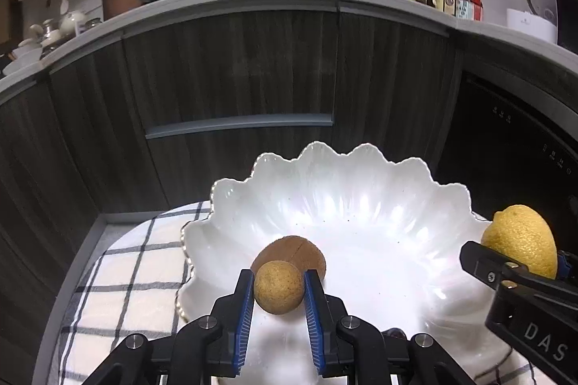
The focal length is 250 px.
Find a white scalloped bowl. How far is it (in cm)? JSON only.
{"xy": [390, 230], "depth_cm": 25.6}
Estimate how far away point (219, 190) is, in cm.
22.4
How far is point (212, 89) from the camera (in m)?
0.606
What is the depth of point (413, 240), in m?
0.241
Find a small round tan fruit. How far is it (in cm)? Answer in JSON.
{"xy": [277, 280], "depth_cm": 11.0}
